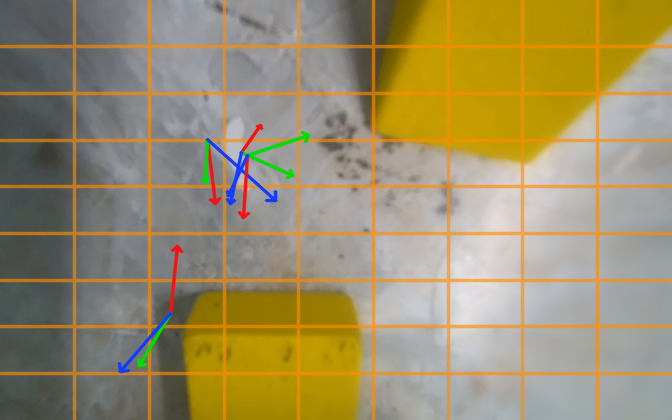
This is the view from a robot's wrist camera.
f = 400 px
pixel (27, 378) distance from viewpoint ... 77mm
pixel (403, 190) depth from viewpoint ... 74mm
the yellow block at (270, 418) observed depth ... 65mm
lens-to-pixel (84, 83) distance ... 64mm
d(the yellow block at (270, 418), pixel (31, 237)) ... 55mm
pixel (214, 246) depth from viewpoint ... 73mm
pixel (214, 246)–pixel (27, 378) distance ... 52mm
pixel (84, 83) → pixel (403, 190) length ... 57mm
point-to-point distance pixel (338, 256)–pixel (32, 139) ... 58mm
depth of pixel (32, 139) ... 65mm
